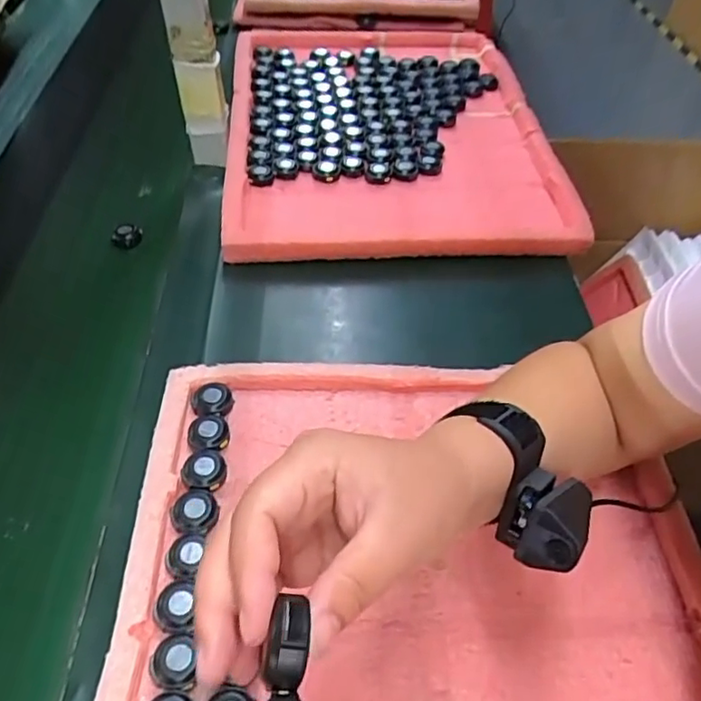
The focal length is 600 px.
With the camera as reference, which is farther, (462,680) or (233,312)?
(233,312)

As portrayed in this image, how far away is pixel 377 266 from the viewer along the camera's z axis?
2.052 feet

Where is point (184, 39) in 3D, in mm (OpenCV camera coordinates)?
(-169, -317, 615)

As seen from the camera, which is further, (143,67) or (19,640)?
(143,67)

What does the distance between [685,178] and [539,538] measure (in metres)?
0.965

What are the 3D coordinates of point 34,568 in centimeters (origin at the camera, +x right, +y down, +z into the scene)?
(-24.2, 16.7, 46.3)

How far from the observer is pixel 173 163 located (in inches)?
27.43

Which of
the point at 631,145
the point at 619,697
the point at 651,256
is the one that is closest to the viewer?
the point at 619,697

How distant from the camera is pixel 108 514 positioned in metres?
0.431

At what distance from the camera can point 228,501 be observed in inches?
16.52

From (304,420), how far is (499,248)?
0.962ft

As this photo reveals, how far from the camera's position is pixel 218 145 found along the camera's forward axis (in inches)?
27.69

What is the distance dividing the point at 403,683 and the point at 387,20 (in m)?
0.987

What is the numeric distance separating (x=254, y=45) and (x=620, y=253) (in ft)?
2.430

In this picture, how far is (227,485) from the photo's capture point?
0.426 meters

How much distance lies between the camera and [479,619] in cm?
37.8

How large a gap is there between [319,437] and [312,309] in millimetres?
339

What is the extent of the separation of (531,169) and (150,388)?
509mm

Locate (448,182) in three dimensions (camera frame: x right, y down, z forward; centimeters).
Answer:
(11.4, -19.4, 69.9)

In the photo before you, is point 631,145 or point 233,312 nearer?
point 233,312

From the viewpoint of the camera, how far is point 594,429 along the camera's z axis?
400mm

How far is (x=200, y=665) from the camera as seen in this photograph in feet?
0.635

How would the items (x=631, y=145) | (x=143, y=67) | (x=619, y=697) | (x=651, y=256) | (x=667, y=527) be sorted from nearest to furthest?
(x=619, y=697) → (x=667, y=527) → (x=143, y=67) → (x=631, y=145) → (x=651, y=256)
